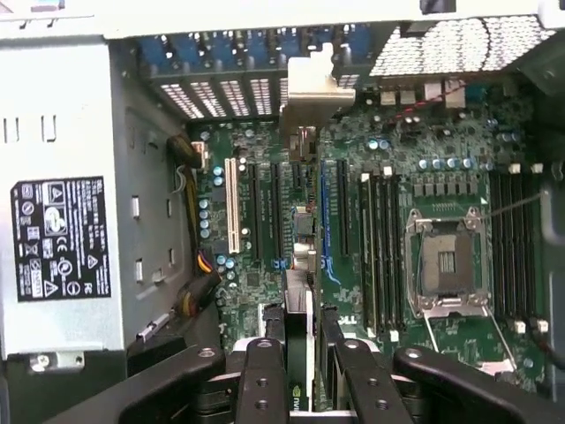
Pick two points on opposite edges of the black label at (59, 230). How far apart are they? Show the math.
Physical span ~ 6.4 cm
Opposite edges: (56, 178), (64, 299)
Span in the image = sqrt((64 - 56)**2 + (299 - 178)**2) = 121 px
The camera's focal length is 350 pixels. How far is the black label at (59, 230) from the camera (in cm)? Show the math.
Distance = focal length * physical span / span in the image = 350 * 6.4 / 121 = 18.5 cm
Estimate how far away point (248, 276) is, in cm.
32.2
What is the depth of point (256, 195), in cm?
31.9
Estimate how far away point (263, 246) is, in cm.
32.3
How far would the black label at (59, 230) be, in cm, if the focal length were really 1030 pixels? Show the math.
Distance = focal length * physical span / span in the image = 1030 * 6.4 / 121 = 54.5 cm
